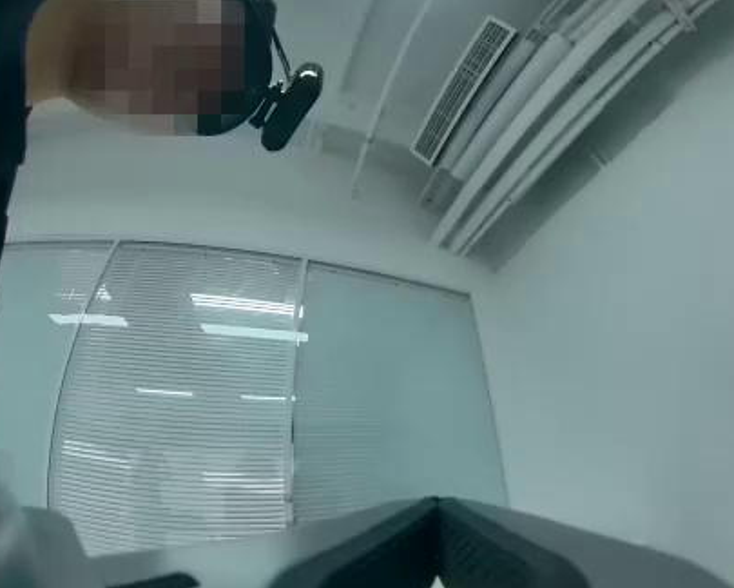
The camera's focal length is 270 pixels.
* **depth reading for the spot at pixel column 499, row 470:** 111 cm
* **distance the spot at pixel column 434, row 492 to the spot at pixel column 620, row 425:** 94 cm
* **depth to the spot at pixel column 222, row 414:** 102 cm
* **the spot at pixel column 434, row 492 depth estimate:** 100 cm
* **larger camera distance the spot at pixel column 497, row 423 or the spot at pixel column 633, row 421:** the spot at pixel column 497, row 423
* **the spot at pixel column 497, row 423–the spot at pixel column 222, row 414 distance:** 137 cm
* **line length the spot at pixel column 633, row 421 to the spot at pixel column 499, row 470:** 74 cm
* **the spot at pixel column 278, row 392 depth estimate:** 113 cm
